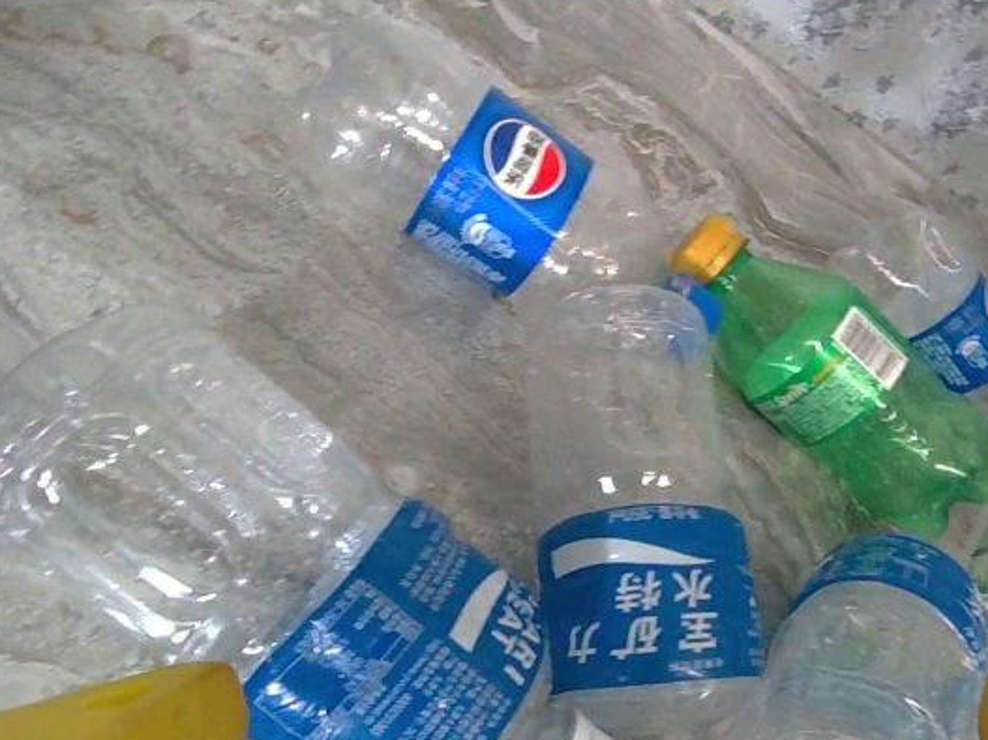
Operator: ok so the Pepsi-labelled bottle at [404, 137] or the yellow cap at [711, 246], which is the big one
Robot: The Pepsi-labelled bottle
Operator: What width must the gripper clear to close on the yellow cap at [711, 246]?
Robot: Approximately 1.9 cm
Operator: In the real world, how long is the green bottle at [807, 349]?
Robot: Approximately 15.4 cm
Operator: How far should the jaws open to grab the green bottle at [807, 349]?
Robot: Approximately 6.0 cm
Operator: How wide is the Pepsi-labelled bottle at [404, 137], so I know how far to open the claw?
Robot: Approximately 5.5 cm
